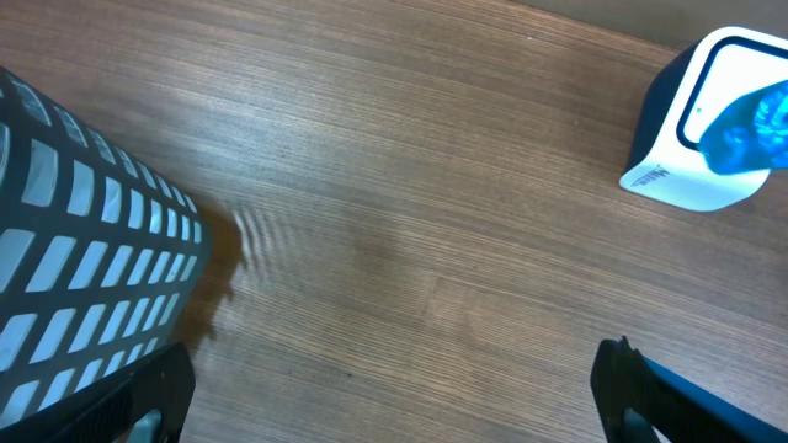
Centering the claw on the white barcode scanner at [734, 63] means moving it 25.4 cm to the right and 4.9 cm up.
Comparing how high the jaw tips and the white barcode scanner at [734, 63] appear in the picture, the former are lower.
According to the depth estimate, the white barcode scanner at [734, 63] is 29.5 cm from the camera.
